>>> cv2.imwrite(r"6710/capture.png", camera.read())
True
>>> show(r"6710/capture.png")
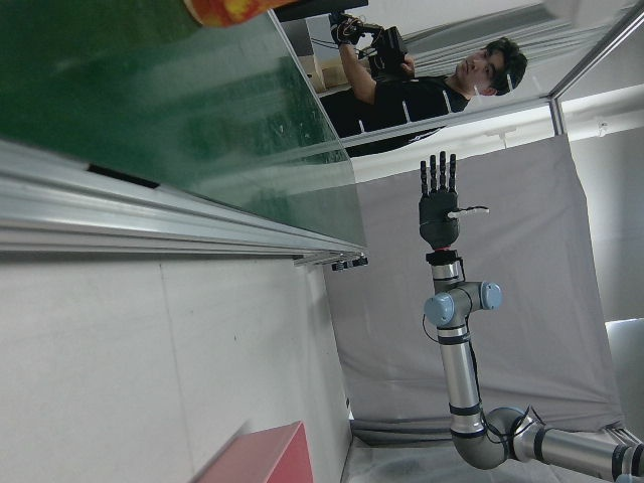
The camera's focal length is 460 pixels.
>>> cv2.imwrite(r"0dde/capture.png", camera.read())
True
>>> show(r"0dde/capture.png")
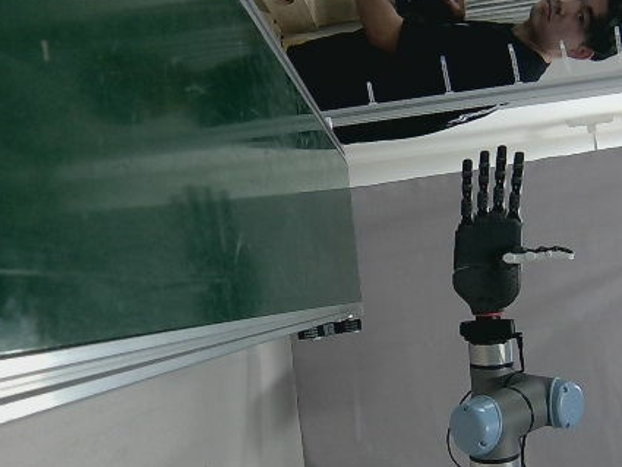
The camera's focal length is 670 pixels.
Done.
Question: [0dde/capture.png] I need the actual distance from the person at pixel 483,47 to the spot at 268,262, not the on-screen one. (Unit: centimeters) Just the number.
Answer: 118.9

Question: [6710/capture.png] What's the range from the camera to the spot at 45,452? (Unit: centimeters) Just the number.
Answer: 36.2

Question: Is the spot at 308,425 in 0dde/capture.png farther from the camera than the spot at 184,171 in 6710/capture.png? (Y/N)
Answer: Y

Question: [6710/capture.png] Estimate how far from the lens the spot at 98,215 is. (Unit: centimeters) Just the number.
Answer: 16.9

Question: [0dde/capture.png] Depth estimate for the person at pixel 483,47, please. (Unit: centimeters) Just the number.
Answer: 155.7

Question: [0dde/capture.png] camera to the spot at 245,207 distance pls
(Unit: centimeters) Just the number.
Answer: 49.3

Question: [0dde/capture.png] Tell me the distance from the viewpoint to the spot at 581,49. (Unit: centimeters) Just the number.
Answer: 156.6

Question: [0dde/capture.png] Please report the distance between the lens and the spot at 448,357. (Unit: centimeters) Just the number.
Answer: 146.5

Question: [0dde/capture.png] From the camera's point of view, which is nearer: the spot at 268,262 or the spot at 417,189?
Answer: spot at 268,262

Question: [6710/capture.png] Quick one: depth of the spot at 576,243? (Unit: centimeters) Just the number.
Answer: 159.9

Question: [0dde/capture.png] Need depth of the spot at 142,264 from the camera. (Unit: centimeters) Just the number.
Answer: 30.9

